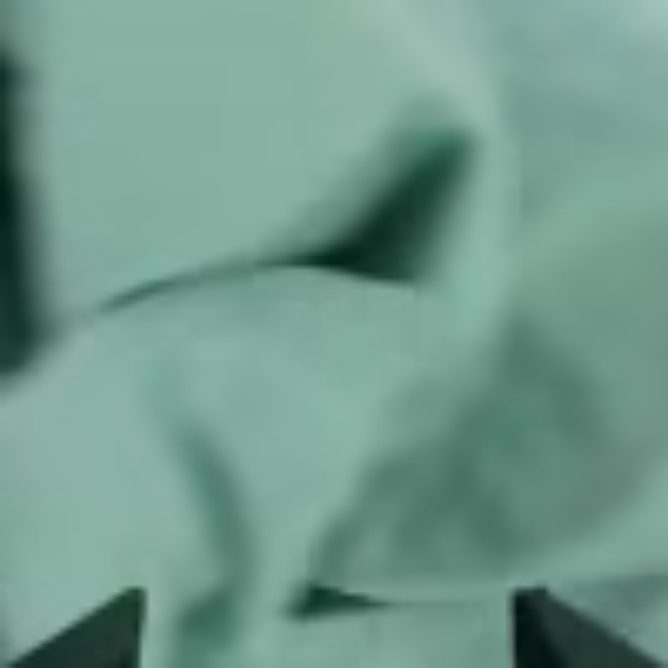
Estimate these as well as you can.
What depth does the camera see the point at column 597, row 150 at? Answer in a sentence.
The point at column 597, row 150 sits about 0.329 m away.
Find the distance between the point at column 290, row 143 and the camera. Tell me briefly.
0.284 m.
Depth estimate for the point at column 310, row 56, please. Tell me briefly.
0.284 m or so.
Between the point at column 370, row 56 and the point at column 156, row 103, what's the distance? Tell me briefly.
0.041 m
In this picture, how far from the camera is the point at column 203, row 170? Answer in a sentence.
It's 0.280 m away.
